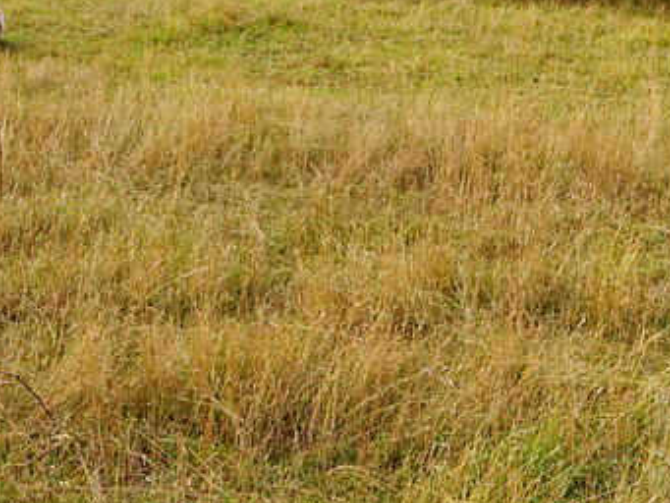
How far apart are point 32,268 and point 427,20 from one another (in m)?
7.42

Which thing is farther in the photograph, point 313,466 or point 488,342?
point 488,342

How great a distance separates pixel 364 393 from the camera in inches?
206

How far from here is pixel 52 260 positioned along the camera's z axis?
20.8 feet

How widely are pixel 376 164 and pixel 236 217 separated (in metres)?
1.23

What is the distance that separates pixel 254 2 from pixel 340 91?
3.23 m

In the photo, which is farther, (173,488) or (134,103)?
(134,103)

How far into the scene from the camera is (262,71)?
1114 cm

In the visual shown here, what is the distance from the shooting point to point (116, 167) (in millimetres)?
7977

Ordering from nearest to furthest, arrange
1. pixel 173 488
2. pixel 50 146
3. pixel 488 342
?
pixel 173 488, pixel 488 342, pixel 50 146

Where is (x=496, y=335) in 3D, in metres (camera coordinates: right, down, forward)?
(0.64, 0.34, 5.86)

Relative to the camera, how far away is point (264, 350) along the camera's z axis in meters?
5.35

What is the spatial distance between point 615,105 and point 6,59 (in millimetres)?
4537

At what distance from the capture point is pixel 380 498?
15.5 ft

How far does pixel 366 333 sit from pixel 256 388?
2.45ft

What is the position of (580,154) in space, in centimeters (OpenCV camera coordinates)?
(140, -56, 840)

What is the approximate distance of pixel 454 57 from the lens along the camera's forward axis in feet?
38.3

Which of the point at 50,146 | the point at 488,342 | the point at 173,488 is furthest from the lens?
the point at 50,146

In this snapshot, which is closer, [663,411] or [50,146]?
[663,411]

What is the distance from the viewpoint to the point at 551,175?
805 centimetres

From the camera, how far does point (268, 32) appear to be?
12466mm

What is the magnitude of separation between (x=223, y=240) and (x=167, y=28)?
572 cm

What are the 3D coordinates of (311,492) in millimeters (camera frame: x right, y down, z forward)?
(-82, 788, 4673)
